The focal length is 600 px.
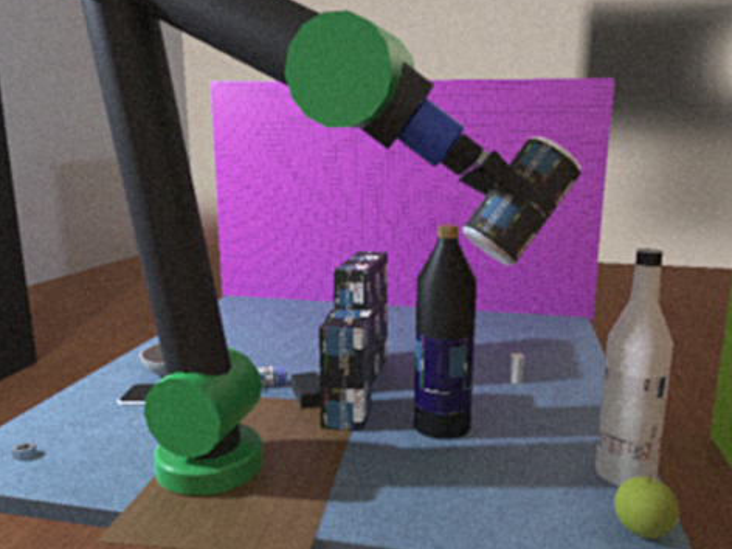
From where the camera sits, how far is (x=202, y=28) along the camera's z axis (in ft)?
2.077

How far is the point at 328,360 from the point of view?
89.0cm

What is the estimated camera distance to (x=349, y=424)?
909 millimetres

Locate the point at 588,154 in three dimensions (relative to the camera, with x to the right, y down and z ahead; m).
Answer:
(0.516, -0.278, 1.384)

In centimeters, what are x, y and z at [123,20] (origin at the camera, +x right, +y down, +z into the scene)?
(-26.6, -27.8, 67.1)

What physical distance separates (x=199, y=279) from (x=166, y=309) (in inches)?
2.02

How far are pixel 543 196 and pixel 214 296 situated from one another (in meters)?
0.416

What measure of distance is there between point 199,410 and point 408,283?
88.8 cm

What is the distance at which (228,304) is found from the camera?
1.583m

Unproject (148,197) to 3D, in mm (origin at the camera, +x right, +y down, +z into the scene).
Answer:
(-251, -88, 705)

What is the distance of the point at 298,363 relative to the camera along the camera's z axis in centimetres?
118.0

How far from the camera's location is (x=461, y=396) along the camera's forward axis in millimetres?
874

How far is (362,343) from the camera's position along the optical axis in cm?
87.7

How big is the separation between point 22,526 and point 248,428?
1228 millimetres

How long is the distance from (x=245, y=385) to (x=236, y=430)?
0.197 feet

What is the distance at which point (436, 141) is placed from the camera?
1.955 feet

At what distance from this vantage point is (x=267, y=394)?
3.416 feet
